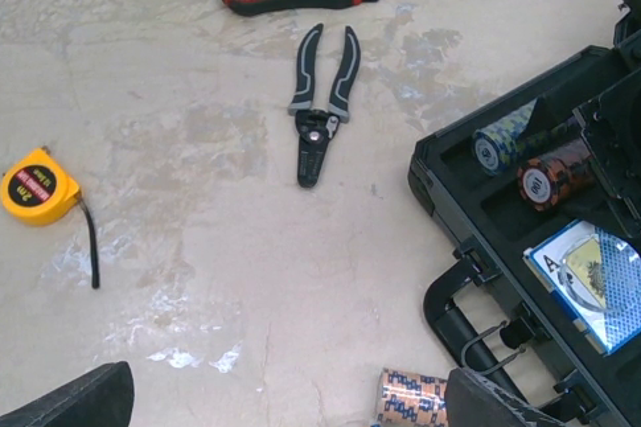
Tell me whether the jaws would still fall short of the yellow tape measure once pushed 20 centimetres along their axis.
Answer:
yes
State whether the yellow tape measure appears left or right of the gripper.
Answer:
left
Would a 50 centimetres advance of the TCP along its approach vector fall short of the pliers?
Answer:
no
